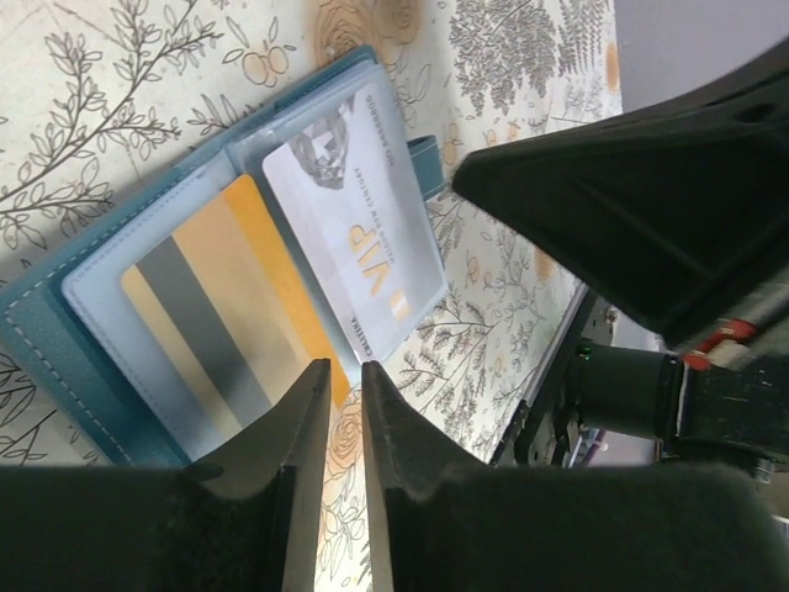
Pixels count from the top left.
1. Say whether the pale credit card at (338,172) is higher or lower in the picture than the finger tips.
higher
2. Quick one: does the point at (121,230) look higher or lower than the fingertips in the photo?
higher
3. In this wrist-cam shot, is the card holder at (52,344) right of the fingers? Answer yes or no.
no
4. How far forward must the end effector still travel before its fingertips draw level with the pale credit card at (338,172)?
2 inches
